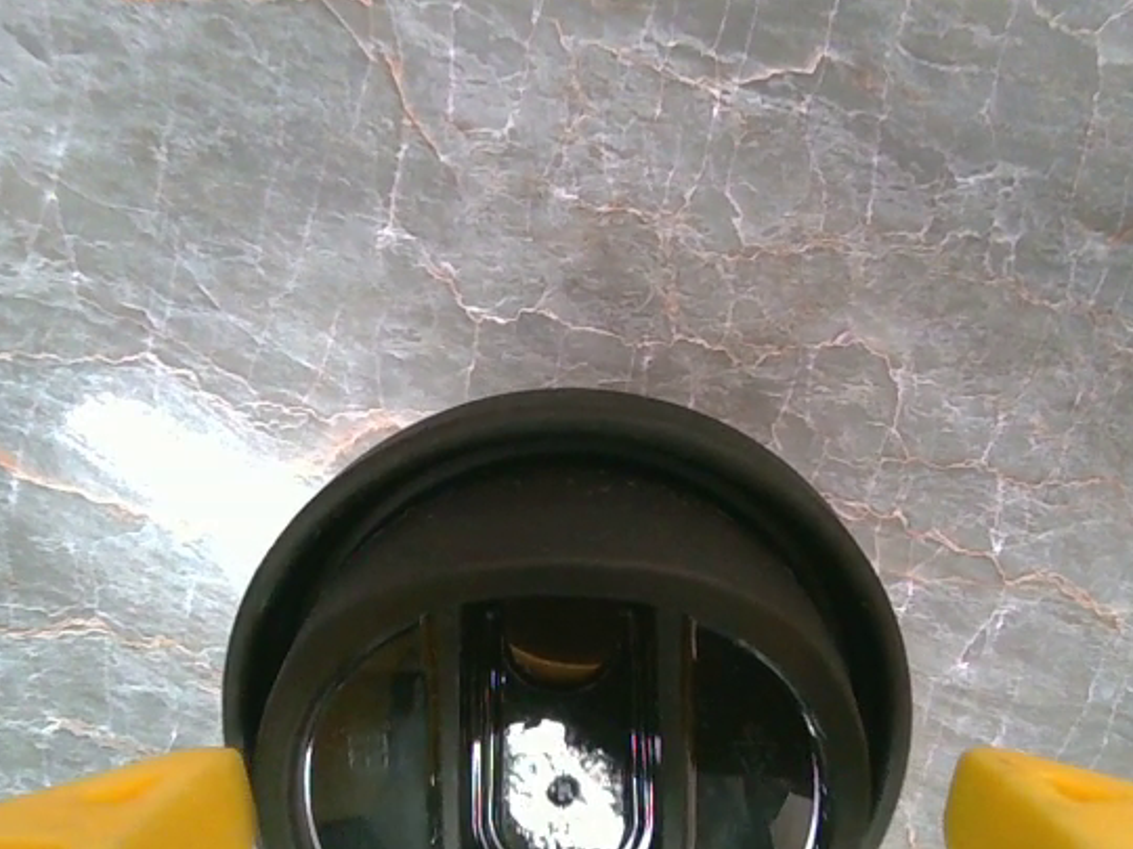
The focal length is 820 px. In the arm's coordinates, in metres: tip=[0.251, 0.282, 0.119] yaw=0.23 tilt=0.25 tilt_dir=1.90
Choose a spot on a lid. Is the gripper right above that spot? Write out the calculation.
Lid: at (567, 673)
Going straight down, the gripper lands at: (600, 763)
Error right in the image ≈ -0.005 m
Error up in the image ≈ 0.010 m
Image right, in the arm's axes = (cos(yaw), sin(yaw)) = (cos(0.23), sin(0.23)) = (0.974, 0.228)
Image up, in the arm's axes = (-sin(yaw), cos(yaw)) = (-0.228, 0.974)
Move = error right * image right + error up * image up = -0.005 * (0.974, 0.228) + 0.010 * (-0.228, 0.974) = (-0.007, 0.009) m
New position = tip + move = (0.251, 0.282) + (-0.007, 0.009) = (0.244, 0.291) m
Distance to move = sqrt((-0.007)^2 + 0.009^2) = 0.011 m
Lined up (within 0.02 m)? 0.011 < 0.02, so yes
